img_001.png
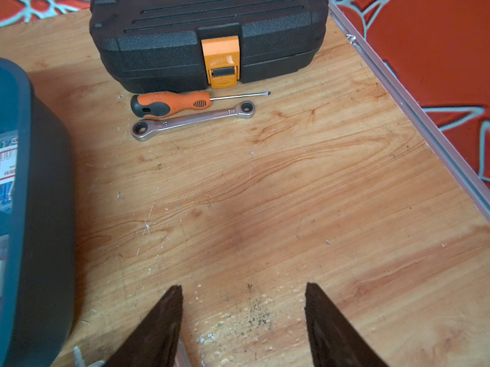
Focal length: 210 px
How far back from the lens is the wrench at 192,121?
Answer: around 9.1 inches
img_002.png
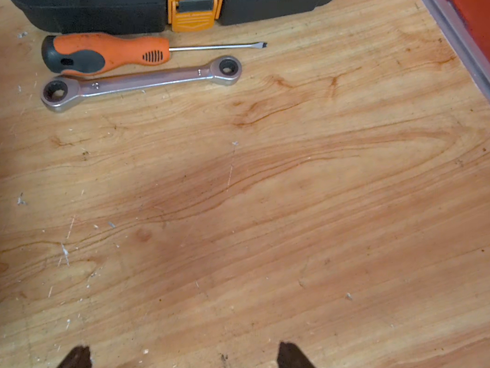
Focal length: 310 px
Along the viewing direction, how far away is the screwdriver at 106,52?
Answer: around 7.6 inches
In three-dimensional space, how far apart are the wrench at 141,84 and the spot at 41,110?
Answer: around 2.8 inches
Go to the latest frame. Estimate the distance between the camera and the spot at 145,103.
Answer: around 8.2 inches
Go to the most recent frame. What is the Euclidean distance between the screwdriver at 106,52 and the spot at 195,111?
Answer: around 2.7 inches
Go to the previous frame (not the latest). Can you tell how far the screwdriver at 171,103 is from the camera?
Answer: around 8.7 inches
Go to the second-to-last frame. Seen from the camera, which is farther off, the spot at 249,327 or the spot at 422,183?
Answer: the spot at 422,183
